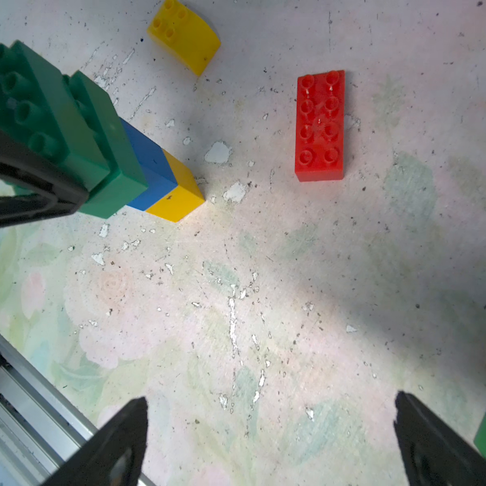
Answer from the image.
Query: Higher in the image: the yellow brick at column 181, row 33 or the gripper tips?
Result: In the image, the yellow brick at column 181, row 33 appears higher than the gripper tips.
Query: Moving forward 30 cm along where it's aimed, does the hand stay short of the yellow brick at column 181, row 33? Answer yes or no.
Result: No
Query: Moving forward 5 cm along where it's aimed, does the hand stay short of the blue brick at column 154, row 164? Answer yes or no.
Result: Yes
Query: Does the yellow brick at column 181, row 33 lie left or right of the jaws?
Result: Left for the yellow brick at column 181, row 33.
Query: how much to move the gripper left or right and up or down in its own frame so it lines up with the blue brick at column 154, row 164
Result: Shift 3 in to the left and 2 in up.
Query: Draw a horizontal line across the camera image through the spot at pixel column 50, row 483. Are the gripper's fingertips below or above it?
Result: In the camera image, the gripper's fingertips are above the spot at pixel column 50, row 483.
